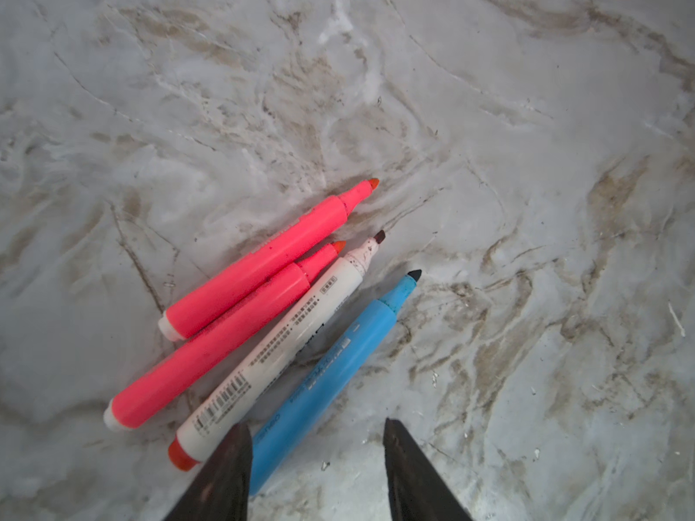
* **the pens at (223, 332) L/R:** left
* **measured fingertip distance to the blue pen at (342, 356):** 1.5 inches
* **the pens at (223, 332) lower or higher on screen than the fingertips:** higher
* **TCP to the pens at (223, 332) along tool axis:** 1.6 inches
